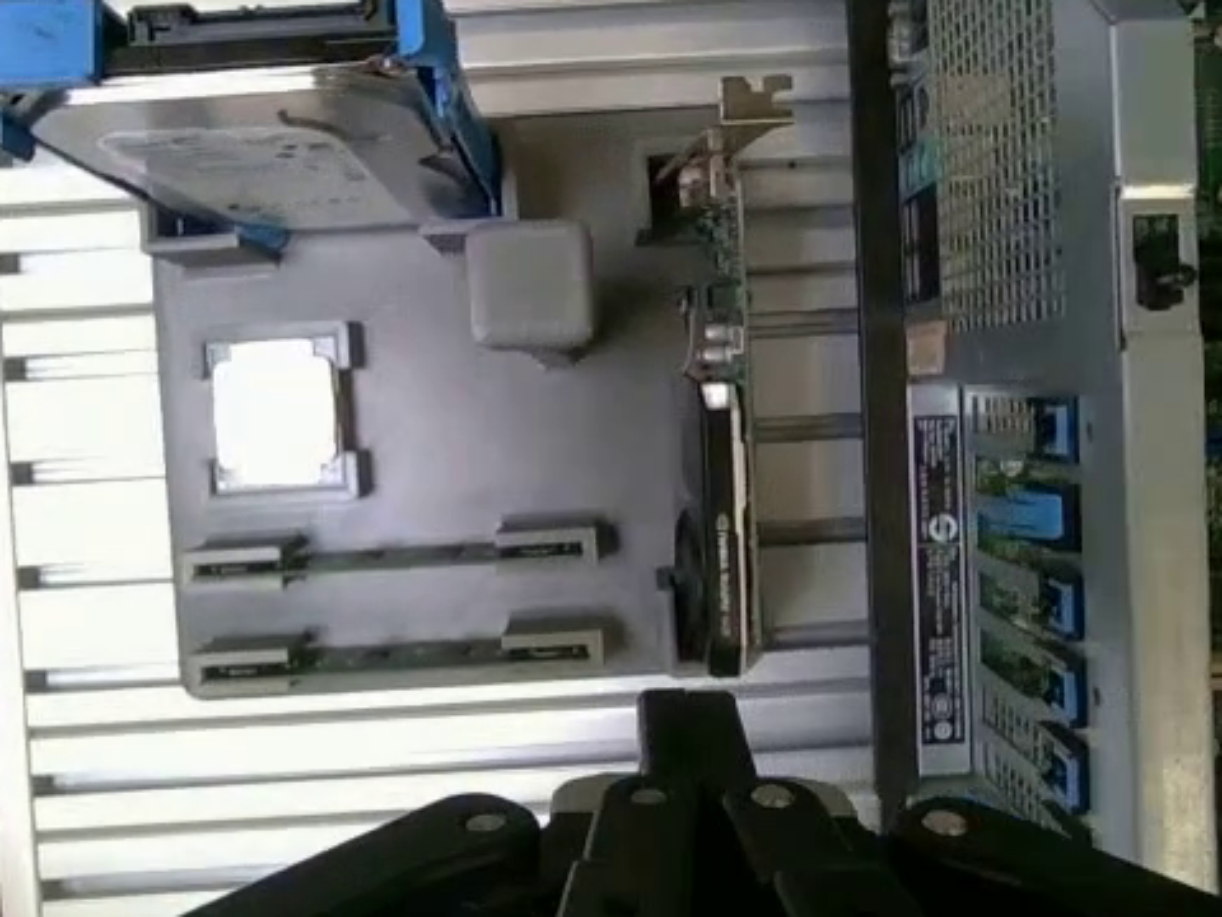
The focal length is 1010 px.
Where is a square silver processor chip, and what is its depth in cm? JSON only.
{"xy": [283, 434], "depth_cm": 35.5}
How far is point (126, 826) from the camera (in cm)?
38.1
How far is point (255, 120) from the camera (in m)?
0.243
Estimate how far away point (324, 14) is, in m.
0.219
